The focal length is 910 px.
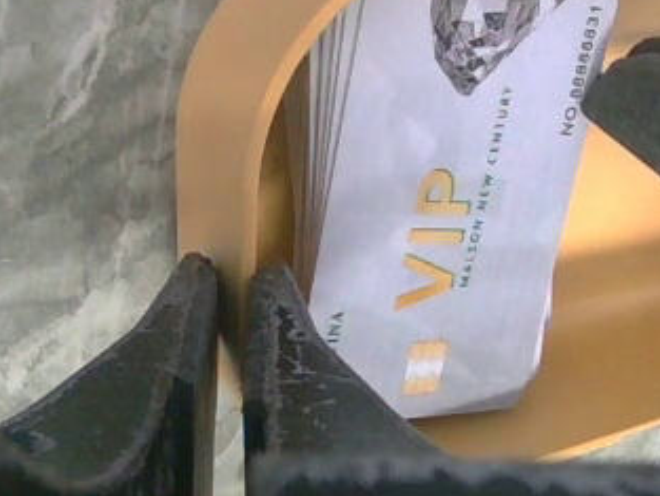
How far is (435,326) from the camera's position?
174 mm

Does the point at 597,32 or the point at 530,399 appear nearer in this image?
the point at 597,32

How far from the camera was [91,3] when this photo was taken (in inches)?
5.99

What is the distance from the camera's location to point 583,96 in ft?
0.545

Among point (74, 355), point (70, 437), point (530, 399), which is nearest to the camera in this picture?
point (70, 437)

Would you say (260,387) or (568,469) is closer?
(568,469)

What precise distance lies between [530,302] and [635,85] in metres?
0.047

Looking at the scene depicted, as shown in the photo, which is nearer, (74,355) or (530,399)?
(74,355)

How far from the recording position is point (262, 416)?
0.085 metres

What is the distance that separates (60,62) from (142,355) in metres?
0.075

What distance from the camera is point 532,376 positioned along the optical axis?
19.1 cm

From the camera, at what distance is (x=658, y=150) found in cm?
16.1

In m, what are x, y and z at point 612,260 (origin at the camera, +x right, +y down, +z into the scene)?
(0.068, 0.003, 0.226)

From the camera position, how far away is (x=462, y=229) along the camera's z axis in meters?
0.167

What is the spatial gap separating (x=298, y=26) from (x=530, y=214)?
0.066 metres

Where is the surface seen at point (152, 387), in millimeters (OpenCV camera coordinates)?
(-18, 14, 91)

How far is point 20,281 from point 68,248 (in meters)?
0.011

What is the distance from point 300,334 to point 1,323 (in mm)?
82

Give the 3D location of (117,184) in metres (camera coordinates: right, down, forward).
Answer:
(-0.040, -0.012, 0.167)

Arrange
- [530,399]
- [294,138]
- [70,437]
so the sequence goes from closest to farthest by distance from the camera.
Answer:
[70,437] < [294,138] < [530,399]

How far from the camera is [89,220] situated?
0.549 ft

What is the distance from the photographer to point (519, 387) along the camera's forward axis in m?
0.190

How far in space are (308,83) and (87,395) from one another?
74 mm
